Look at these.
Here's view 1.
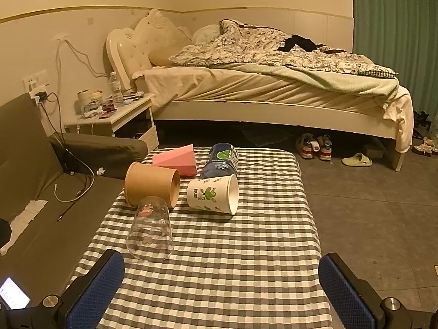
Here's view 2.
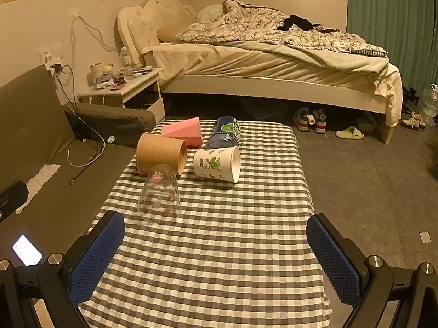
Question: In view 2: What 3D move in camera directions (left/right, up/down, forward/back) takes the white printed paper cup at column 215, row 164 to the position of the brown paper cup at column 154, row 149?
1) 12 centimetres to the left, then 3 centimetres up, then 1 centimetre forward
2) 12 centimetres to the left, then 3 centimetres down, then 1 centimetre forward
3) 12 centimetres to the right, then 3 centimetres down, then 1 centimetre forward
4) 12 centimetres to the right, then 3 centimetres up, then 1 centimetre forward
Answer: 1

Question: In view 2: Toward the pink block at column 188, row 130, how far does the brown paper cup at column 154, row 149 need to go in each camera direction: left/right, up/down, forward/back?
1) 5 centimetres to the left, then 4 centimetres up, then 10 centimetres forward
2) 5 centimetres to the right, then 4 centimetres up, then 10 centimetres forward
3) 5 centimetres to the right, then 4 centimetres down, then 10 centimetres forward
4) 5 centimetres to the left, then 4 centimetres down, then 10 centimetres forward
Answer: 2

